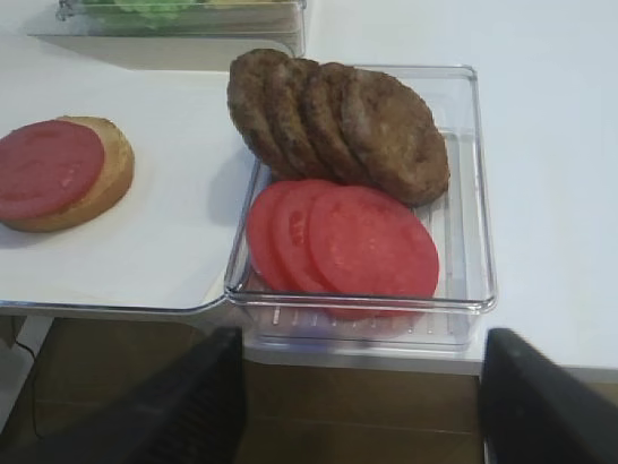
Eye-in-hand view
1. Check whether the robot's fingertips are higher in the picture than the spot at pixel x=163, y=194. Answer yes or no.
No.
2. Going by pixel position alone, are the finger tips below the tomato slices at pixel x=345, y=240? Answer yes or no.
Yes.
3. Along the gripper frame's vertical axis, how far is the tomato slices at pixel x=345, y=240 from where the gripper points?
The gripper should go 3.4 centimetres down.
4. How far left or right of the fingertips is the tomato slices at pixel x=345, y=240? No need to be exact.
1 centimetre left.
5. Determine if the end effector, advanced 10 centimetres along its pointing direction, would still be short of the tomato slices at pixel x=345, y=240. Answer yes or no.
Yes.
